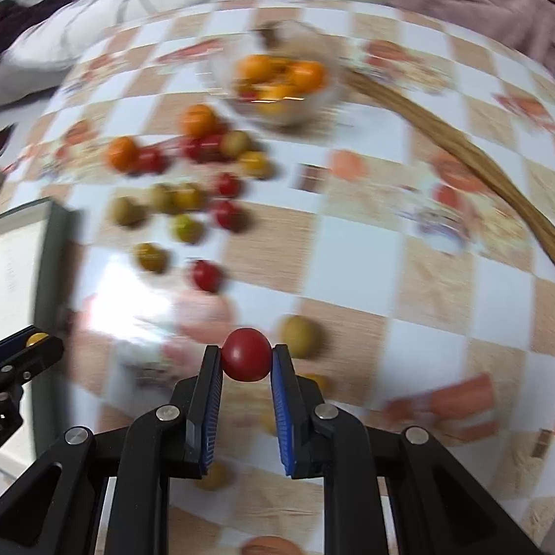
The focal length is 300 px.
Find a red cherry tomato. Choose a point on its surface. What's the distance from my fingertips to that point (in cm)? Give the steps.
Where the fingertips would meet: pixel (247, 362), depth ≈ 12.9 cm
Red cherry tomato: pixel (246, 354), depth ≈ 11.4 cm
Forward = object depth - fingertip depth = 11.4 - 12.9 = -1.5 cm
Right of the fingertips ≈ 0.0 cm
Down from the fingertips ≈ -0.7 cm
Total distance = √(forward² + right² + down²) = √((-1.5)² + 0.0² + (-0.7)²) = 1.7 cm
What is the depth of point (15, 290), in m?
0.27
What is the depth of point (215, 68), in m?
0.23
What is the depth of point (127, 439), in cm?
6.2
